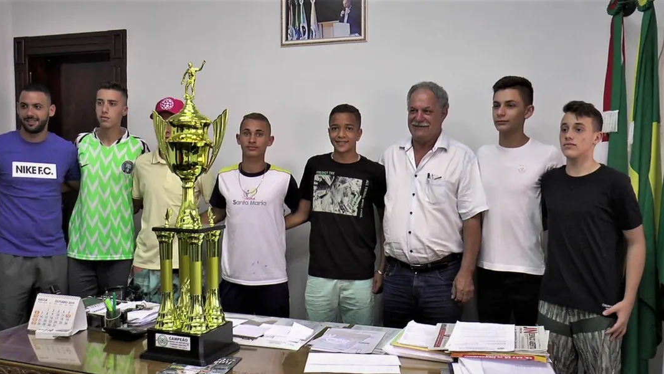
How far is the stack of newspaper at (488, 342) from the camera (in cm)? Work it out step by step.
Edge pixels: (434, 339), (548, 344)
Actual size ~ 35.5 cm
Size in pixels = sqrt((548 - 434)**2 + (344 - 339)**2) = 114 px
Focal length ~ 530 px
Distance = focal length * actual size / size in pixels = 530 * 35.5 / 114 = 165.0 cm
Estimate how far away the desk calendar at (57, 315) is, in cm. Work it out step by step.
Edge pixels: (28, 321), (87, 322)
Actual size ~ 20.7 cm
Size in pixels = sqrt((87 - 28)**2 + (322 - 321)**2) = 59 px
Distance = focal length * actual size / size in pixels = 530 * 20.7 / 59 = 185.9 cm
